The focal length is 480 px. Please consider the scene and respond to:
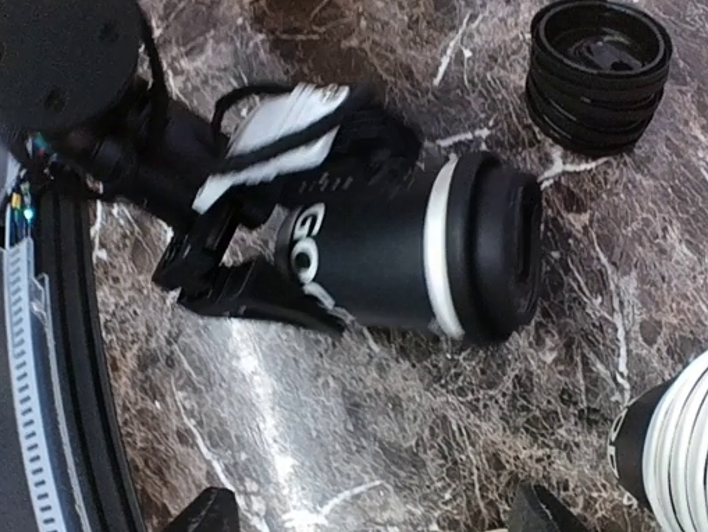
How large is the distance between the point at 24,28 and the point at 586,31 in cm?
30.8

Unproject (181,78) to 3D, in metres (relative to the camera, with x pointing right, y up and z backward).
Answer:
(-0.168, 0.180, -0.417)

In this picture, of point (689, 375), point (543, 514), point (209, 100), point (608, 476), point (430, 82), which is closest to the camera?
point (543, 514)

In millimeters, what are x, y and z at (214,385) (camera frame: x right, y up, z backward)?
(-95, -81, -310)

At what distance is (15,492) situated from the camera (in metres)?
0.323

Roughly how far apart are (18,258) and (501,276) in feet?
1.500

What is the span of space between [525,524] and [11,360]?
45.9cm

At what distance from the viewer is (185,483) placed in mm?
292

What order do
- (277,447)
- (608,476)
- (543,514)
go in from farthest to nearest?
(277,447), (608,476), (543,514)

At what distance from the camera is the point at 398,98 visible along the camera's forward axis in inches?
13.59

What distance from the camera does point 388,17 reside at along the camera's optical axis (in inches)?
14.83

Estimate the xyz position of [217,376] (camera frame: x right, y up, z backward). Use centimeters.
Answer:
(-9.4, -7.5, -31.2)

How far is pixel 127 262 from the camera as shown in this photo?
0.362 metres

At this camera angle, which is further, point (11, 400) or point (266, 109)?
point (11, 400)

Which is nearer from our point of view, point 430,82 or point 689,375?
point 689,375

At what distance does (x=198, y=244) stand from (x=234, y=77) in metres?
0.258

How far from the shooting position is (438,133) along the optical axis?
0.328 meters

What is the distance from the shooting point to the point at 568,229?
283 mm

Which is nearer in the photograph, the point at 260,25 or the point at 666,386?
the point at 666,386

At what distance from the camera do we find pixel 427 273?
0.183 metres

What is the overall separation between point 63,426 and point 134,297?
0.128 meters

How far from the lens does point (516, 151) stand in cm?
30.9

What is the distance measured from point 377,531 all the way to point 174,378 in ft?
0.573
